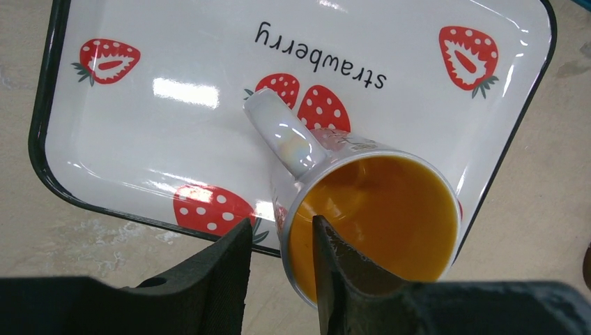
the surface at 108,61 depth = 21.1 cm.
